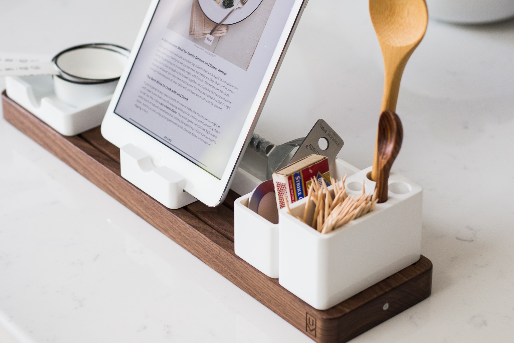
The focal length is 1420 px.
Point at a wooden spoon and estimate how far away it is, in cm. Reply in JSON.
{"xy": [396, 32], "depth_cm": 88.9}
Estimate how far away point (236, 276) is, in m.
0.888
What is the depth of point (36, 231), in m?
0.943
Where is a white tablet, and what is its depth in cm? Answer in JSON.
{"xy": [217, 34], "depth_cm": 93.4}
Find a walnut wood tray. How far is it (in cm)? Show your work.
Pixel: (220, 239)
Edges: (2, 110), (380, 321)
Size in the image = √((380 − 2)² + (321 − 110)²) = 433 px
Physical size ≈ 27.5 cm
Distance = focal length × physical size / size in the image = 1420 × 27.5 / 433 = 90.2 cm
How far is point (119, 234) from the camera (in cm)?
94.0
